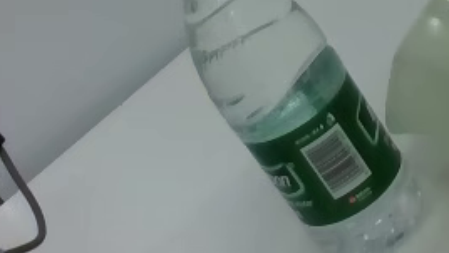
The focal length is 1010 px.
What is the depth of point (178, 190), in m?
0.666
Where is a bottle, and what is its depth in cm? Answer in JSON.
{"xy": [277, 82], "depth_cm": 44.2}
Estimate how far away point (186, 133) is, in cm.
74.1
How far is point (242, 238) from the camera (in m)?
0.567
